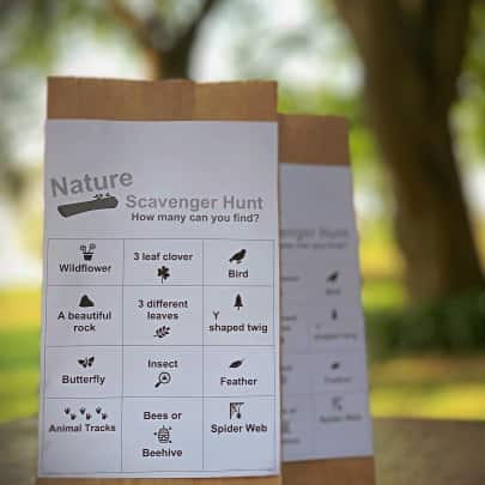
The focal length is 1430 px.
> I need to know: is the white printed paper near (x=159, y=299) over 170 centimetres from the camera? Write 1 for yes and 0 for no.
0
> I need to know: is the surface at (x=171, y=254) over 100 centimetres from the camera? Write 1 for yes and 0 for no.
0
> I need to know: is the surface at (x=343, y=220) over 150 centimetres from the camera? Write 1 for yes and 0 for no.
0
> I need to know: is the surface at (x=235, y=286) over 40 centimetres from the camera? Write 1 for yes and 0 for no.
1
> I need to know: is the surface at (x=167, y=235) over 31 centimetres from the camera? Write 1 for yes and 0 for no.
1
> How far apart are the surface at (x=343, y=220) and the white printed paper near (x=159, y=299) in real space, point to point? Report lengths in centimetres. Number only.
18.5
